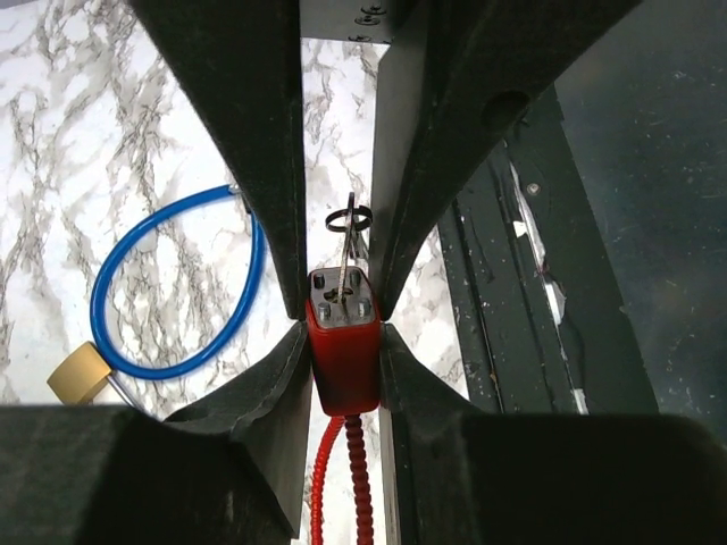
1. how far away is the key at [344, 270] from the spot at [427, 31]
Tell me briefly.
7.1 centimeters or so.
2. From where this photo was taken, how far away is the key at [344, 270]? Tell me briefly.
Roughly 12.9 centimeters from the viewpoint.
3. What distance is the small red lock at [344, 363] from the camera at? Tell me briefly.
About 11.7 centimeters from the camera.
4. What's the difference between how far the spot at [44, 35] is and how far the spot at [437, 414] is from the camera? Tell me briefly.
Close to 54.0 centimeters.
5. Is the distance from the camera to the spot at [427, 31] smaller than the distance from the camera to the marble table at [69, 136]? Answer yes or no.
Yes.
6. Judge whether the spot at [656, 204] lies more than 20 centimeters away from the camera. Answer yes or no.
Yes.
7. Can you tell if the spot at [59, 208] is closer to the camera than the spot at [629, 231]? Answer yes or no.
No.
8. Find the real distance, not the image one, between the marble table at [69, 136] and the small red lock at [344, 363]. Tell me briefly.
About 60.5 centimeters, straight-line.
